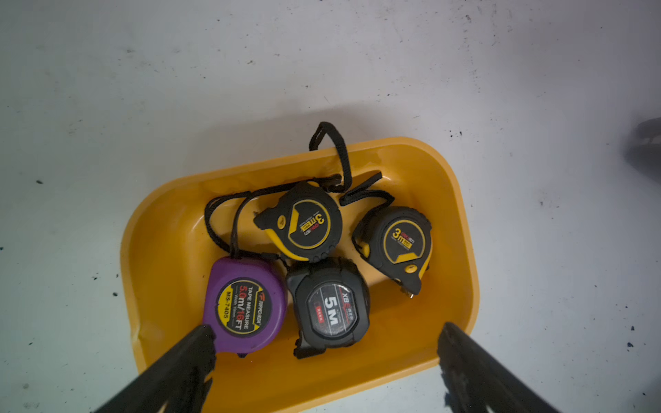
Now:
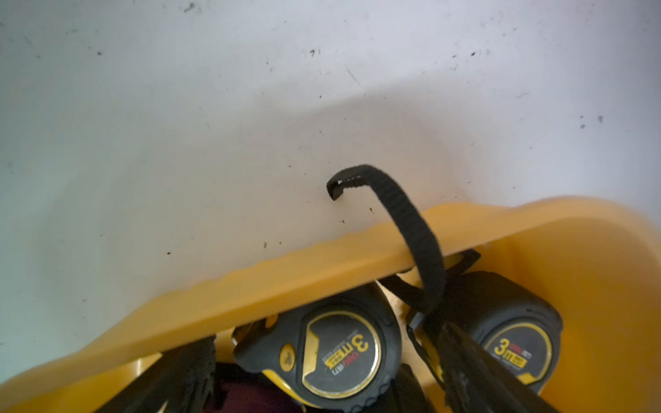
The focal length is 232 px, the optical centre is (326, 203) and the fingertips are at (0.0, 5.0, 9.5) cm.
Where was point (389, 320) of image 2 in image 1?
[336, 208]
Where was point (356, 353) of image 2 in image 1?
[317, 224]
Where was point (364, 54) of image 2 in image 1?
[333, 90]
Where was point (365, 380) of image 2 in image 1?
[321, 240]
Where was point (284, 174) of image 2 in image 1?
[287, 143]
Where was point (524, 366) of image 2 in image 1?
[410, 247]
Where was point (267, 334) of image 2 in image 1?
[272, 208]
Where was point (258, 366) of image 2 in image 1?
[265, 224]
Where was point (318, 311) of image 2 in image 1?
[299, 198]
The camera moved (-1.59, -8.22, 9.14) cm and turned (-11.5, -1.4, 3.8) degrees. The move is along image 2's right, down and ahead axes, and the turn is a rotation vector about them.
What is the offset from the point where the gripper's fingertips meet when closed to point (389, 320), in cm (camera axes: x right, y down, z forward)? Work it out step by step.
In image 1: (336, 208)
Lens distortion: small
With the camera's turn undone = (336, 208) rotated by (11.5, 1.4, -3.8) degrees = (341, 160)
Shift in y = 160 - 320 = -160 px
Pixels from centre = 160 - 203 = -43 px
Depth = (focal length * move down - pixels from centre * move ahead) / shift = (232 * (-8.22) - (-43) * 9.14) / (-160) = (-1907.04 - (-393.02)) / (-160) = -1514.02 / (-160) = 9.5 cm
Right of the camera ~ 2.6 cm
Down from the camera ~ 4.5 cm
From the fingertips = (right, down, depth) - fingertips = (2.6, 4.5, 9.5) - (0.0, 5.0, 9.5) = (2.6, -0.5, 0.0) cm
Between the fingers? maybe
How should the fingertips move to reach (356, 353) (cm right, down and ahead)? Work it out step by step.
In image 1: (317, 224)
Lens distortion: small
With the camera's turn undone = (317, 224) rotated by (11.5, 1.4, -3.8) degrees = (323, 178)
Shift in y = 178 - 353 = -175 px
Pixels from centre = 178 - 203 = -25 px
Depth = (focal length * move down - pixels from centre * move ahead) / shift = (232 * (-8.22) - (-25) * 9.14) / (-175) = (-1907.04 - (-228.5)) / (-175) = -1678.54 / (-175) = 9.6 cm
Right of the camera ~ 1.3 cm
Down from the camera ~ 5.8 cm
From the fingertips = (right, down, depth) - fingertips = (1.3, 5.8, 9.6) - (0.0, 5.0, 9.5) = (1.3, 0.8, 0.1) cm
Between the fingers? yes
